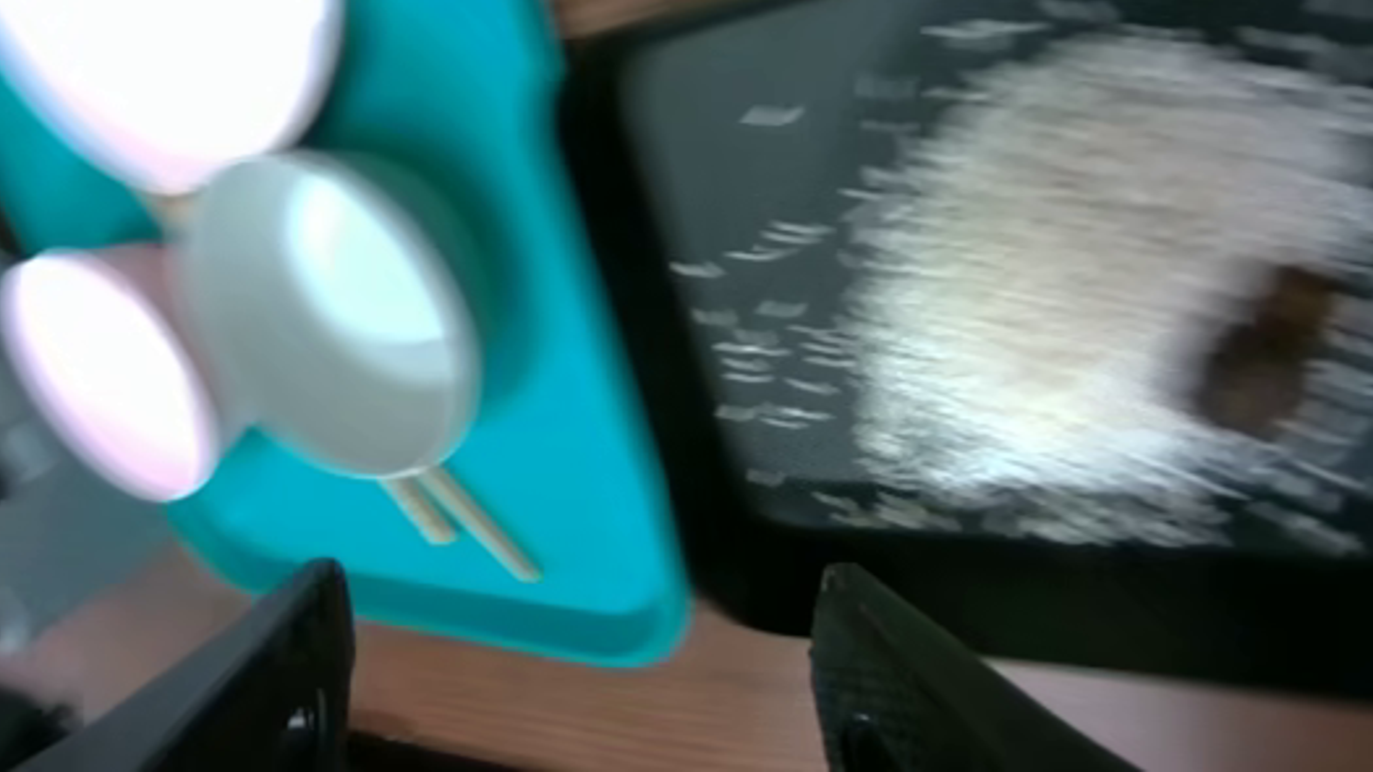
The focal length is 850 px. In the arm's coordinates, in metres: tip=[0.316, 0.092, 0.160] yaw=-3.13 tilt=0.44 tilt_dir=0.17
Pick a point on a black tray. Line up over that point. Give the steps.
Black tray: at (1285, 611)
Where the gripper would land: (845, 161)
Offset right in the image ≈ 0.126 m
Offset up in the image ≈ -0.095 m
Image right, in the arm's axes = (cos(yaw), sin(yaw)) = (cos(-3.13), sin(-3.13)) = (-1.000, -0.012)
Image up, in the arm's axes = (-sin(yaw), cos(yaw)) = (0.012, -1.000)
Move = offset right × image right + offset up × image up = 0.126 × (-1.000, -0.012) + (-0.095) × (0.012, -1.000) = (-0.127, 0.093) m
Target = tip + move = (0.316, 0.092) + (-0.127, 0.093) = (0.189, 0.185) m
Length of the move = √((-0.127)² + 0.093²) = 0.157 m
Lined up before the move (within 0.02 m)? 0.157 ≥ 0.02, so no
